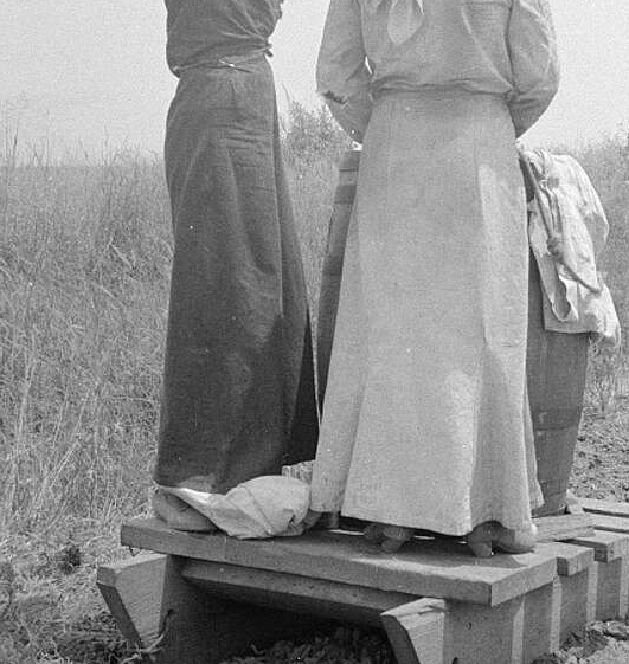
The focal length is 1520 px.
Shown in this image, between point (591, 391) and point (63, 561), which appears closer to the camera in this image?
point (63, 561)

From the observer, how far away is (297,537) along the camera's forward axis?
152 inches

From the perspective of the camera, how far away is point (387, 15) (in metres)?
3.71

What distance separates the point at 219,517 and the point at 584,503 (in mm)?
1182

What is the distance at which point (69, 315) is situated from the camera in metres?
5.30

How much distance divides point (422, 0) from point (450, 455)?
111cm

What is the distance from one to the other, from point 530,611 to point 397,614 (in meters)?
0.49

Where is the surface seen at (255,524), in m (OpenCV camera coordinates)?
(-0.15, 0.48, 3.82)

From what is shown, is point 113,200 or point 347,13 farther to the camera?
point 113,200

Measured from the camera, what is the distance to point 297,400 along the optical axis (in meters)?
4.03

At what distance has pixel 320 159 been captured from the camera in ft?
16.8

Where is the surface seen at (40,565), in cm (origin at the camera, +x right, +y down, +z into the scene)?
(-80, 68, 451)

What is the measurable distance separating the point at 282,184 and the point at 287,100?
0.98 feet

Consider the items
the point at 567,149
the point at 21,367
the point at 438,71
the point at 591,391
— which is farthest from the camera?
the point at 591,391

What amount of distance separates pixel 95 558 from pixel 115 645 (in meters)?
0.63

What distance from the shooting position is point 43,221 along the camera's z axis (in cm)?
520

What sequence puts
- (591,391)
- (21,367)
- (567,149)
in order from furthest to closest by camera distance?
(591,391)
(21,367)
(567,149)

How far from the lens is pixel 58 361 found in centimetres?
523

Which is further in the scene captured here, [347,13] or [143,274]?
[143,274]

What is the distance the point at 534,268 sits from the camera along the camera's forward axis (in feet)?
12.9

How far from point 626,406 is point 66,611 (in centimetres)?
268

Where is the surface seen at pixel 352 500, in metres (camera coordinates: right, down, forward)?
(0.09, 0.41, 3.77)

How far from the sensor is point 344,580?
3686mm
